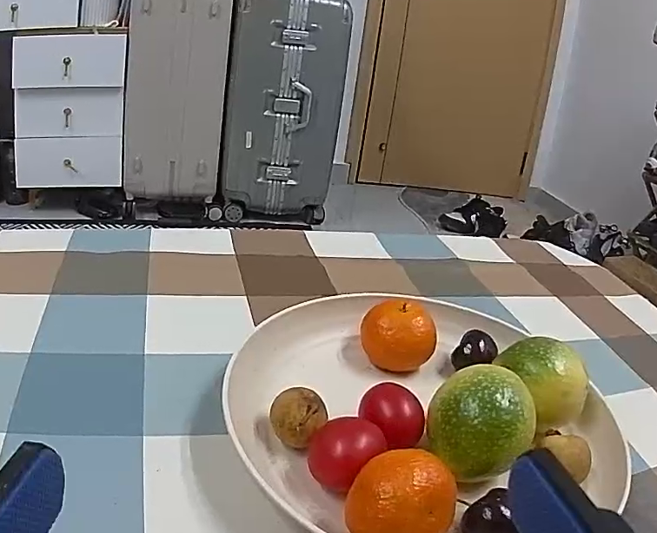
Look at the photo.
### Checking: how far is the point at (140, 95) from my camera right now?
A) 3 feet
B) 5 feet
B)

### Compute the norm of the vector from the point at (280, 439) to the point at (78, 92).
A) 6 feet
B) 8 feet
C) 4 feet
A)

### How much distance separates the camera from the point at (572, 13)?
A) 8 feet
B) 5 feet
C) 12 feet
A)

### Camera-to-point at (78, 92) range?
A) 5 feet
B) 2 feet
A)

